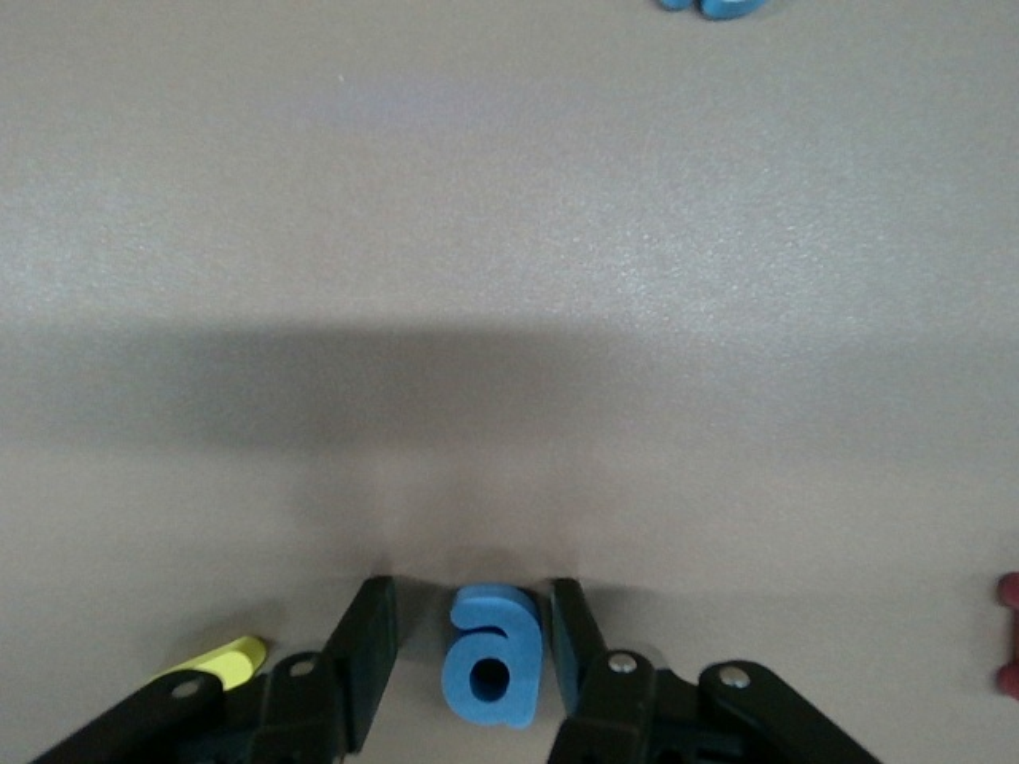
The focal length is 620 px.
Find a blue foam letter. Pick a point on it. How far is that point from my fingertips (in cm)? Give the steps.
Where the fingertips would meet: at (472, 608), depth ≈ 16.4 cm
Blue foam letter: at (494, 659), depth ≈ 15.5 cm
Ahead = object depth − fingertip depth = 15.5 − 16.4 = -0.9 cm
Right of the fingertips ≈ 0.6 cm
Down from the fingertips ≈ 1.0 cm
Straight-line distance = √(ahead² + right² + down²) = √((-0.9)² + 0.6² + 1.0²) = 1.5 cm
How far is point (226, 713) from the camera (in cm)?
10.8
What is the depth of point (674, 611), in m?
0.153
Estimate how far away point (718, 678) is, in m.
0.106
